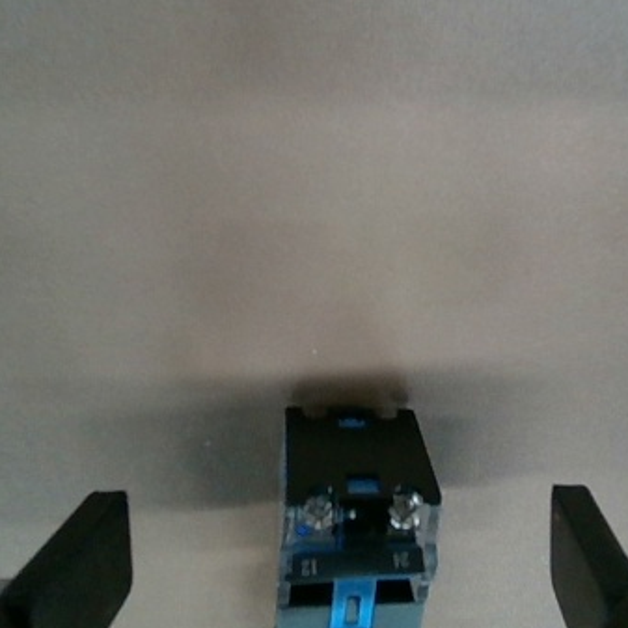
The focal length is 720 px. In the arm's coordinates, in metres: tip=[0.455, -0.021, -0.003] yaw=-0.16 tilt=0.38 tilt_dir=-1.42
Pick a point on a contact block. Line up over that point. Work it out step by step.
Contact block: pixel (353, 541)
Where the gripper would land: (344, 504)
Gap right in the picture ≈ 0.001 m
Gap up in the picture ≈ 0.015 m (measured parallel to the ground, though from here the point appears below the landing spot)
Picture right, in the arm's axes = (cos(yaw), sin(yaw)) = (cos(-0.16), sin(-0.16)) = (0.987, -0.159)
Picture up, in the arm's axes = (-sin(yaw), cos(yaw)) = (0.159, 0.987)
Move = gap right * picture right + gap up * picture up = 0.001 * (0.987, -0.159) + 0.015 * (0.159, 0.987) = (0.003, 0.015) m
Target = tip + move = (0.455, -0.021) + (0.003, 0.015) = (0.458, -0.006) m
Distance to move = sqrt(0.003^2 + 0.015^2) = 0.015 m
Lined up before the move (within 0.02 m)? 0.015 < 0.02, so yes
